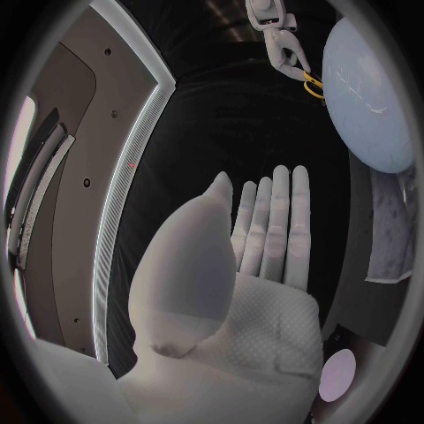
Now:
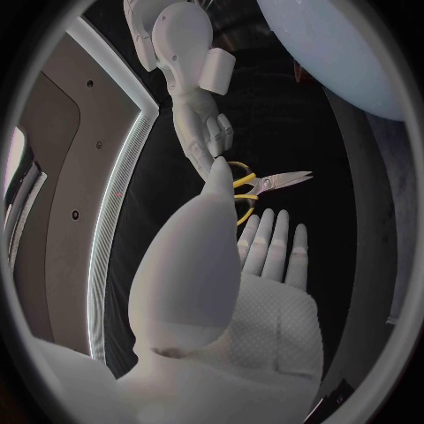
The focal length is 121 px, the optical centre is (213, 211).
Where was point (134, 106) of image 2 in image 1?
[151, 78]
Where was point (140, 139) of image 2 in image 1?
[155, 111]
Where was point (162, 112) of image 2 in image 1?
[179, 87]
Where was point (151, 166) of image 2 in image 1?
[167, 140]
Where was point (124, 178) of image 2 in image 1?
[137, 149]
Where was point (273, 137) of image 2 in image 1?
[290, 134]
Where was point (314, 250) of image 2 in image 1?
[314, 238]
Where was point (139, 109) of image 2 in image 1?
[156, 82]
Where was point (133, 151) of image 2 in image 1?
[148, 123]
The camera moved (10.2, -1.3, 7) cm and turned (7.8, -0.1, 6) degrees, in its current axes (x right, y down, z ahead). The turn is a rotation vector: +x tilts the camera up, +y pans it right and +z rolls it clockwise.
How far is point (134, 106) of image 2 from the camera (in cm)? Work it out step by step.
In image 1: (151, 78)
Lens distortion: too large to triangulate
Estimated depth ~ 100.1 cm
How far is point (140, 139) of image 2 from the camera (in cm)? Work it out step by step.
In image 1: (155, 111)
Lens distortion: too large to triangulate
Estimated depth ~ 116.8 cm
